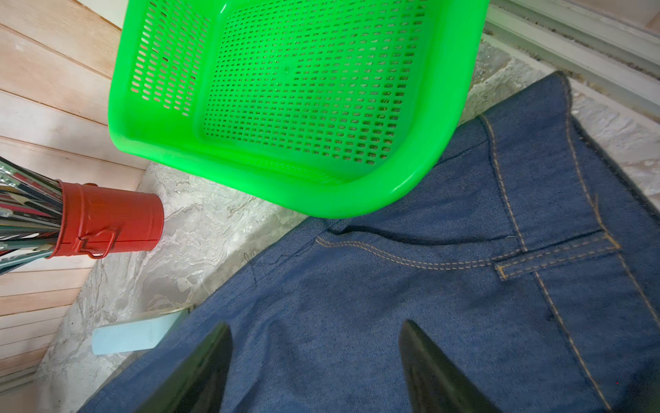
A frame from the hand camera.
Operator: Report the depth value at point column 307, row 93.
Robot: About 10.2 inches.
Operator: Depth reading at point column 185, row 302?
Robot: 13.2 inches or so.
Operator: Compute the depth of point column 164, row 179 in camera coordinates.
Robot: That's 15.4 inches.
Operator: When you look at this picture and think about how far things are from the camera, which would you say is nearer, point column 287, row 128 or point column 358, row 69?
Robot: Point column 358, row 69 is nearer the lens.
Operator: depth of point column 137, row 181
Robot: 18.3 inches, roughly.
Operator: what is distance between point column 107, row 87 and point column 358, row 69
Robot: It comes to 14.9 inches.
Operator: Is point column 107, row 87 at less than 30 inches from the camera?
Robot: Yes
